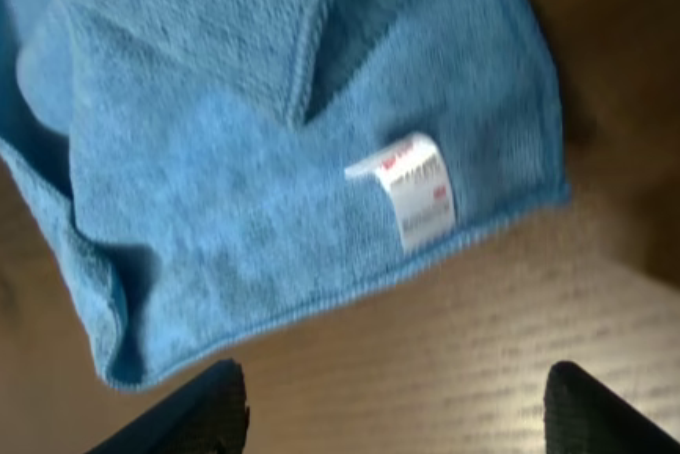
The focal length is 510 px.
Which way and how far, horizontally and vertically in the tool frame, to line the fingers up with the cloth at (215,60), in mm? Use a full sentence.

To line the gripper up with the cloth at (215,60) in its own frame, it should move 35 mm to the left and 57 mm up.

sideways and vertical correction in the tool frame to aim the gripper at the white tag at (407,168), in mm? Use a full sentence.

To center the white tag at (407,168) on the tool axis, the gripper moves 4 mm to the right and 25 mm up.

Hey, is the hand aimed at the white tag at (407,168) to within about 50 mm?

Yes.

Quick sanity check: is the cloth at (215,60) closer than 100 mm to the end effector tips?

Yes.

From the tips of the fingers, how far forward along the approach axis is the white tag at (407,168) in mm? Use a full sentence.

The gripper's remaining advance to be level with the white tag at (407,168) is 58 mm.

